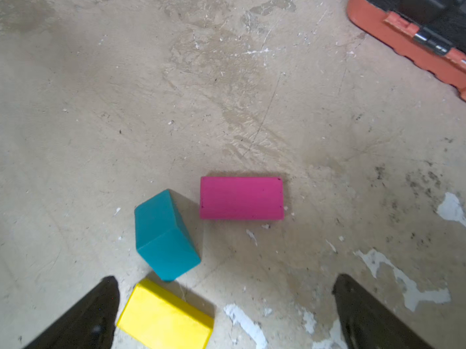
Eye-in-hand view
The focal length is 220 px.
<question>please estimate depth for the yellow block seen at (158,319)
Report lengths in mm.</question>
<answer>145 millimeters.</answer>
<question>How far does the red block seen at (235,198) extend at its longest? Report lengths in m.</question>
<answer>0.059 meters.</answer>
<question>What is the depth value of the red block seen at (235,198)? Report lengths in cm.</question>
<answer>16.1 centimeters.</answer>
